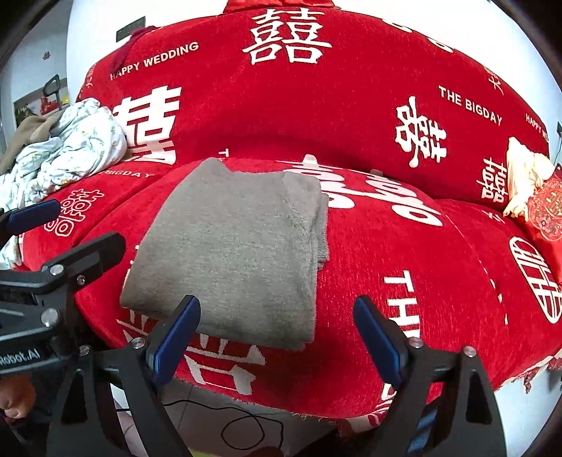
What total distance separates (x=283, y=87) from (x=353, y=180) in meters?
0.304

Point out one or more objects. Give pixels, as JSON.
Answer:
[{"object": "black cable", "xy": [242, 425]}]

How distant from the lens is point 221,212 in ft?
0.758

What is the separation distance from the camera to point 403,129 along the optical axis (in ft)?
1.453

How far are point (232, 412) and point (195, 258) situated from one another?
1.705ft

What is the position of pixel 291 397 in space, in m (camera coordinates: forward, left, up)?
(0.192, -0.018, -0.173)

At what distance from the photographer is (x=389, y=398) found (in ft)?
0.540

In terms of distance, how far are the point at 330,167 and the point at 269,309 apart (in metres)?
0.468

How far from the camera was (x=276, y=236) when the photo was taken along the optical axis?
0.687ft

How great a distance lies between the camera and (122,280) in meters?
0.233

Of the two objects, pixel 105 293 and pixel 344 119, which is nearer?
pixel 105 293

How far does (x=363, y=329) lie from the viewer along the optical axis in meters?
0.097

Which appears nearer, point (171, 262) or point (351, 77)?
point (171, 262)

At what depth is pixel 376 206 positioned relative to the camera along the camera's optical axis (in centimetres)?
35.2

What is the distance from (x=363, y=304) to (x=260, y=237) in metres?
0.127

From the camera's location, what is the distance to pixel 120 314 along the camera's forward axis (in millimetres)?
222

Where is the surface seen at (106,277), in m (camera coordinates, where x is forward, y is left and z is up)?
(0.237, 0.244, -0.055)

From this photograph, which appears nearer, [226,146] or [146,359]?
[146,359]
